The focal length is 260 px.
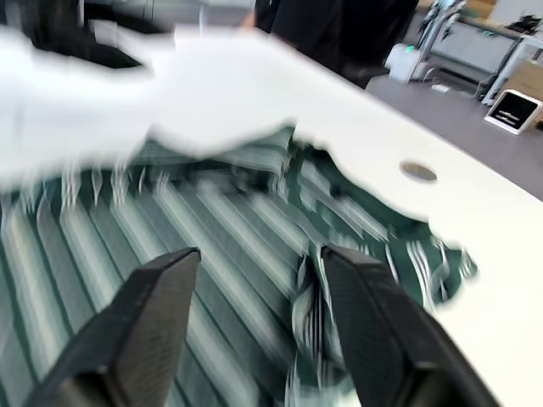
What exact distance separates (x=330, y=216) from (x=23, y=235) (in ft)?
0.870

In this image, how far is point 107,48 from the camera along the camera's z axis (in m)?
0.210

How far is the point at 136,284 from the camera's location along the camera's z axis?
0.221ft

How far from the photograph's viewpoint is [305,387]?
6.17 inches

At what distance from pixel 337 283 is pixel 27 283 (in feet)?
0.711

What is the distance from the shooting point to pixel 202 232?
23.2cm

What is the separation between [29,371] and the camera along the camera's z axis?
0.149 meters

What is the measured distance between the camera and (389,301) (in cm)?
6.2

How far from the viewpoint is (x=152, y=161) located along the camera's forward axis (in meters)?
0.259

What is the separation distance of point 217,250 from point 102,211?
11.0 centimetres

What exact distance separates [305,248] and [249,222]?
0.195ft

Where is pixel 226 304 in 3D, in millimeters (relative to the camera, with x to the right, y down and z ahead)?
(-31, 61, 189)

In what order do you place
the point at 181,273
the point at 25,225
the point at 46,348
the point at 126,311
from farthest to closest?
the point at 25,225
the point at 46,348
the point at 181,273
the point at 126,311

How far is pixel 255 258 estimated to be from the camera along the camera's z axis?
0.220 metres

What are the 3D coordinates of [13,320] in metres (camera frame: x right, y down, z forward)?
(-0.166, 0.064, 0.164)

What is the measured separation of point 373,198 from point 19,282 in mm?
313

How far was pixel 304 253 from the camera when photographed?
228 mm

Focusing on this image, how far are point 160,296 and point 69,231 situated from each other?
0.647 feet

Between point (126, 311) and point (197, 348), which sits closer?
point (126, 311)

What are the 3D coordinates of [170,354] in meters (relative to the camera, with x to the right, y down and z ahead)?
(-0.027, 0.036, 0.071)

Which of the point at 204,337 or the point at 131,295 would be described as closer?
the point at 131,295

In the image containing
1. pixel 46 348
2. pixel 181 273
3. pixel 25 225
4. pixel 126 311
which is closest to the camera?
pixel 126 311

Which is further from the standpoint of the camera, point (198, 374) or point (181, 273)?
point (198, 374)
